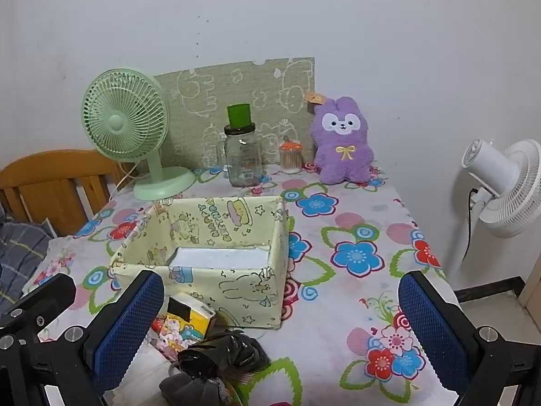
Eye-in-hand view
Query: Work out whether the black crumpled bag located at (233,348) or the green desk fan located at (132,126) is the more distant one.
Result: green desk fan
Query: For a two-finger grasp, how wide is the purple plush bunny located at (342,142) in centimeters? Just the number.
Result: 12.7
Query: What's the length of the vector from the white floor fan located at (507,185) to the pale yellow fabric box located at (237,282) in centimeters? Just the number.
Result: 70.3
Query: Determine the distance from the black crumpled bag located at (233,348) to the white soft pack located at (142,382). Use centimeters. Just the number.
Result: 10.0
